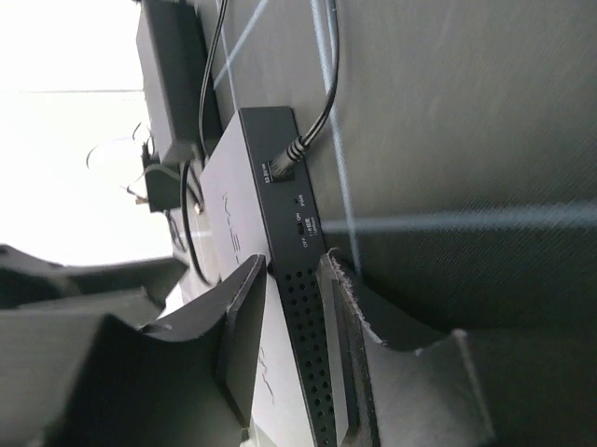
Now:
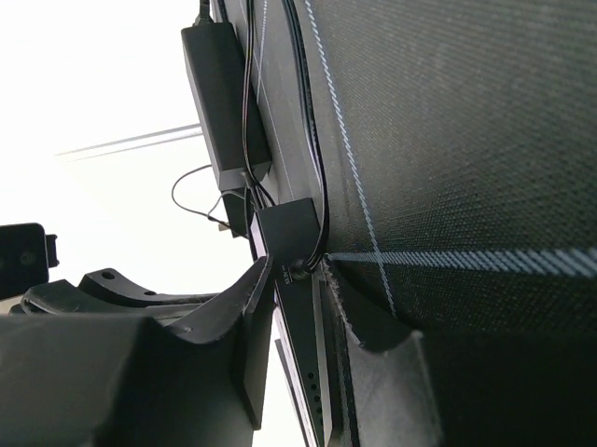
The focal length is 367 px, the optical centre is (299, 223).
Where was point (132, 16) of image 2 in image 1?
out of view
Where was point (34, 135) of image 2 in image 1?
out of view
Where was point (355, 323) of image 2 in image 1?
on the gripper
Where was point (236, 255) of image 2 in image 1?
[153, 232]
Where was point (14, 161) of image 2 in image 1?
out of view
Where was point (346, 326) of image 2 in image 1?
on the gripper
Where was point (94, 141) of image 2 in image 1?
out of view
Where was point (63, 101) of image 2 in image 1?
out of view
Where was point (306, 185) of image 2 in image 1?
hidden
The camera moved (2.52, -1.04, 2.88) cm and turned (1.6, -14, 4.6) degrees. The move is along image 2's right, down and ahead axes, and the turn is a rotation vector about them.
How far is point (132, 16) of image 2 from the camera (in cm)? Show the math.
In image 1: out of view, so can't triangulate
Depth ≈ 62.7 cm
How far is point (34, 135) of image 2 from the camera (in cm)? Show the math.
In image 1: out of view, so can't triangulate
Depth ≈ 71.2 cm
